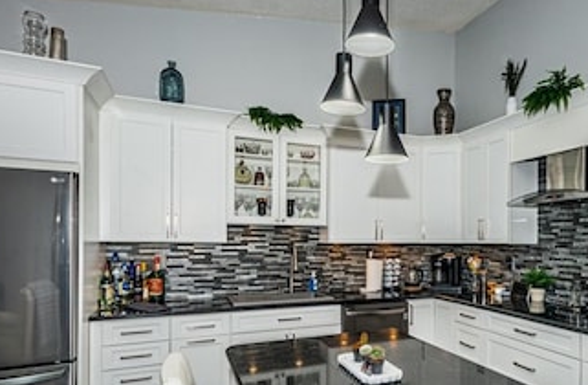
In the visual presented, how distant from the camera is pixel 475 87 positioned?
4.46 m

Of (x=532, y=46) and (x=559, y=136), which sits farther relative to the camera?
(x=532, y=46)

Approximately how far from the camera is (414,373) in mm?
1878

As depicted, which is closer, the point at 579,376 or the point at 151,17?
the point at 579,376

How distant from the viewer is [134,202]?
12.4ft

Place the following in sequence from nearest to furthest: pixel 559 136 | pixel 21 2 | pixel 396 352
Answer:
pixel 396 352, pixel 559 136, pixel 21 2

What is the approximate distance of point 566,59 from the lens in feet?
10.8

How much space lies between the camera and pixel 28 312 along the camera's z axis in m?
2.93

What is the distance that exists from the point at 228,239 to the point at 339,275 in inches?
41.0

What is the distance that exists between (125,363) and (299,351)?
157cm

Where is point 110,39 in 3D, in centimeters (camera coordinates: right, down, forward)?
(-136, -116, 428)

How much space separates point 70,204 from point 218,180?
1154mm

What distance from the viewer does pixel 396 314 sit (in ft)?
12.7

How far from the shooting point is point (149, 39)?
4323mm

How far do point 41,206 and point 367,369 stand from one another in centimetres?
208

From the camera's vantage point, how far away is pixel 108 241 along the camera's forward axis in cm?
374

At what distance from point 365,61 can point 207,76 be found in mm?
1442

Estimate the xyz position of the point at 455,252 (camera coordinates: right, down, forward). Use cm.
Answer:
(158, 58, 455)

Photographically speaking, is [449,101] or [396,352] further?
[449,101]

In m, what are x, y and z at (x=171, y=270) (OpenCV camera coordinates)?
(-0.93, 0.64, 4.12)

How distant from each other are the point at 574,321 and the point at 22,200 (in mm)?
3124

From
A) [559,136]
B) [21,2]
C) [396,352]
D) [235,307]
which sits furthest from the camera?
[21,2]

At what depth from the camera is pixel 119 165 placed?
3778 millimetres
